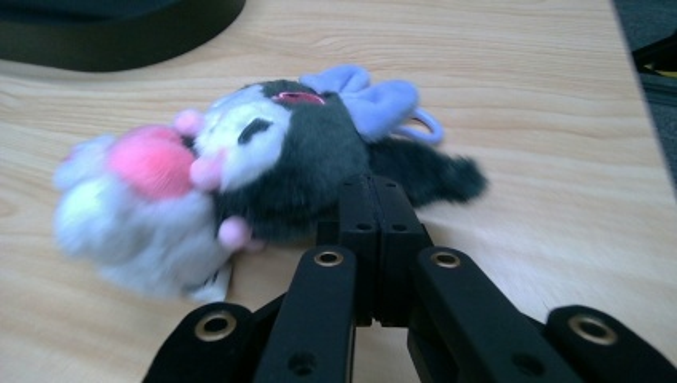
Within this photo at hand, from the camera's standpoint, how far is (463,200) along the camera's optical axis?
0.377ft

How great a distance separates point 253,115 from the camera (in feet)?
0.358

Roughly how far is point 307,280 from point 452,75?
0.166m

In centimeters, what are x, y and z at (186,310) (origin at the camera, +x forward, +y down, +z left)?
(12.6, 4.3, 5.5)

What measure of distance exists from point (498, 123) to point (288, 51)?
129mm

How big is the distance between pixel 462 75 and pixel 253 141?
137mm

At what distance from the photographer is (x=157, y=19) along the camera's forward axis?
194 mm

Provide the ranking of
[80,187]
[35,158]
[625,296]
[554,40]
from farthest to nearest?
1. [554,40]
2. [35,158]
3. [625,296]
4. [80,187]

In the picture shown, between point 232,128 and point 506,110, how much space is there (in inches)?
5.41

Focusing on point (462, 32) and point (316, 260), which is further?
point (462, 32)

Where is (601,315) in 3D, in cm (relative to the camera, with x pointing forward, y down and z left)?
(5.8, 2.1, -4.4)

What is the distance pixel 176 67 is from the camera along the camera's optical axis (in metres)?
0.210

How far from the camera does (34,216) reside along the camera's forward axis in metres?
0.153

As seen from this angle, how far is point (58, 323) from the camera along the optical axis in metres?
0.125

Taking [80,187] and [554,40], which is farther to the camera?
[554,40]

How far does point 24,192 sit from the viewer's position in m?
0.161

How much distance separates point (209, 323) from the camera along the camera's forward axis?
5.9cm

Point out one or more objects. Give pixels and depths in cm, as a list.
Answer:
- plush toy (240, 174): 10.4 cm
